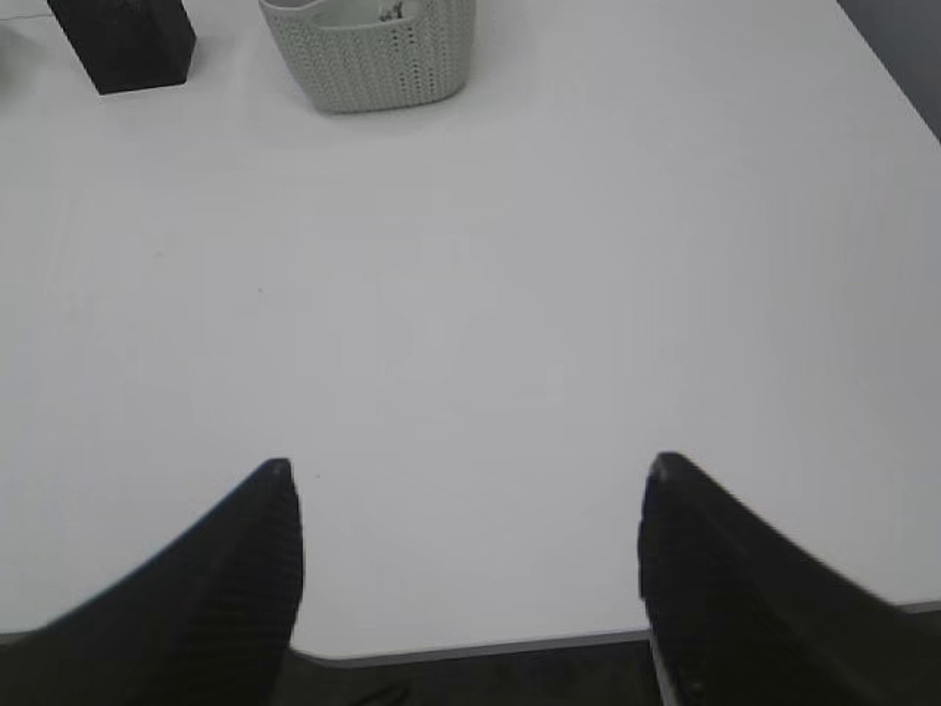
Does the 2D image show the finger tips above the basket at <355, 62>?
No.
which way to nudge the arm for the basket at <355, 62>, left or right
Easy: left.
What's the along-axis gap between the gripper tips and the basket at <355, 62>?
That'd be 17.2 in.
